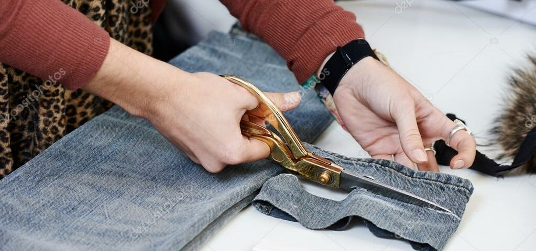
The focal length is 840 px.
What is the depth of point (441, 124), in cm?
76.9
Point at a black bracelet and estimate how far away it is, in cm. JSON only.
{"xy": [344, 63], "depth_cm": 80.1}
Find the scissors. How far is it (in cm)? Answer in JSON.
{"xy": [307, 158], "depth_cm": 71.4}
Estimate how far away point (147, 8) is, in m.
0.911
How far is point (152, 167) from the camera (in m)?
0.741
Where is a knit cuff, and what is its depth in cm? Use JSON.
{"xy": [322, 43], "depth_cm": 80.9}
